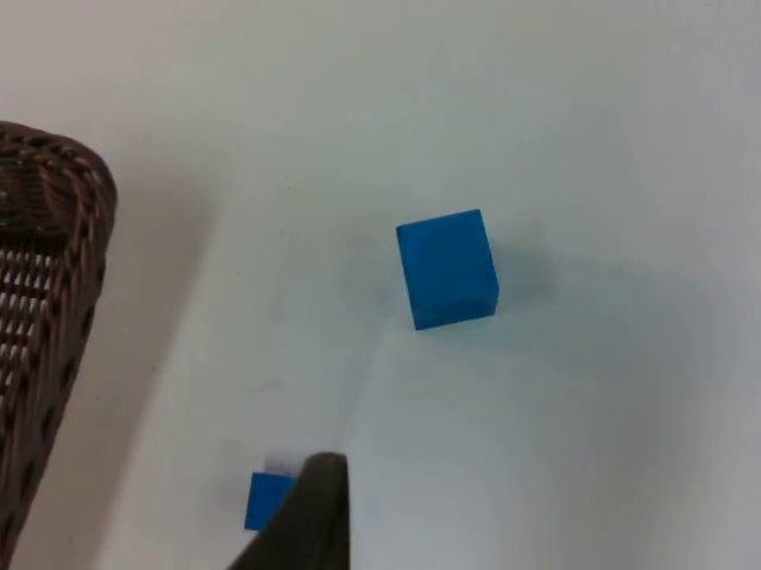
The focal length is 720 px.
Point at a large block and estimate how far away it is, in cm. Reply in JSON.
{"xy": [448, 268], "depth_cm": 39.9}
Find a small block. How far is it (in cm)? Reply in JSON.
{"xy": [269, 498], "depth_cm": 39.1}
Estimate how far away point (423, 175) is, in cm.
47.5
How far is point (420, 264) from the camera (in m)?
0.401
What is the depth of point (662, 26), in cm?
49.2
